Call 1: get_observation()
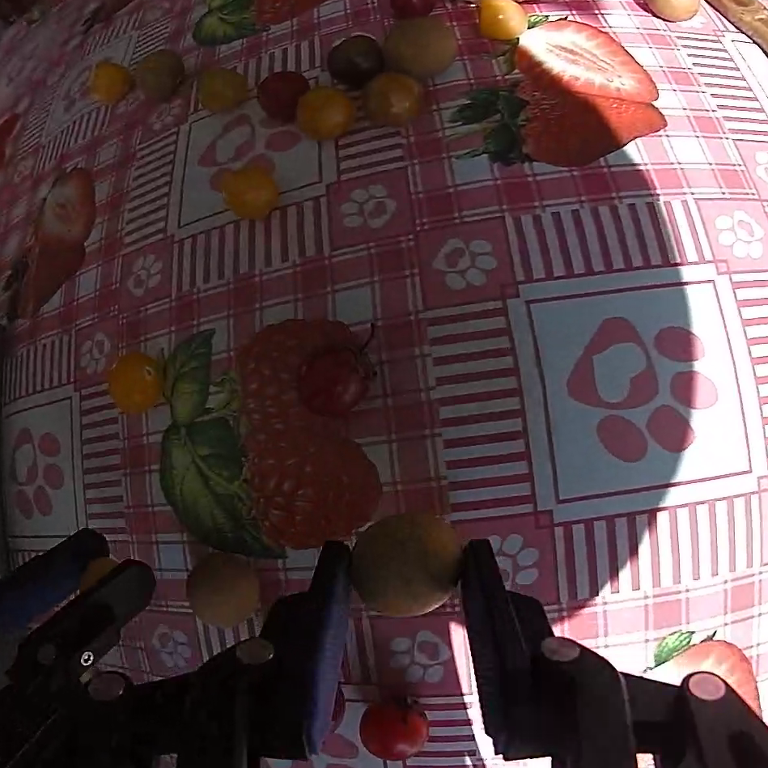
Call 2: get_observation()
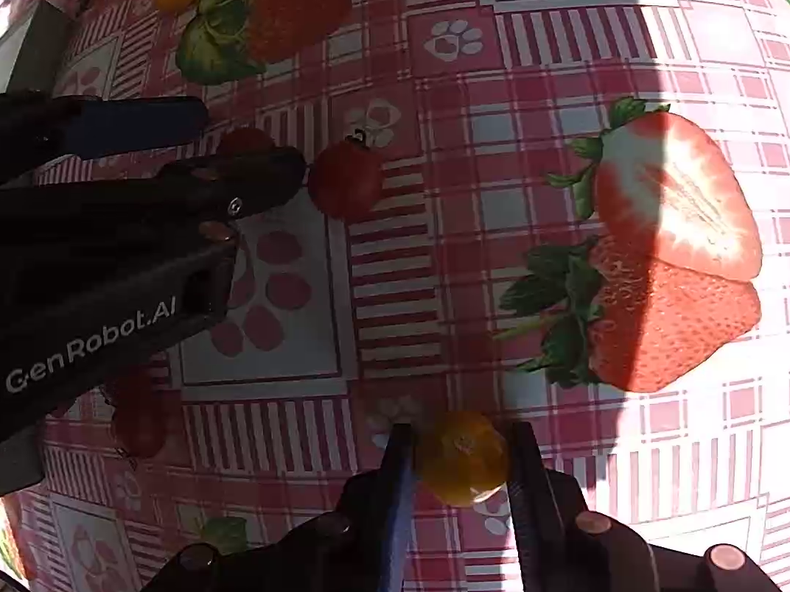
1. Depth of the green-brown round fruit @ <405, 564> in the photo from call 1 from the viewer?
Approximately 108 mm.
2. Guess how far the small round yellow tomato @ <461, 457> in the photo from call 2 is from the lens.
Approximately 106 mm.
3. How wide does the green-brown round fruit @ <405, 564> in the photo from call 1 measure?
Approximately 25 mm.
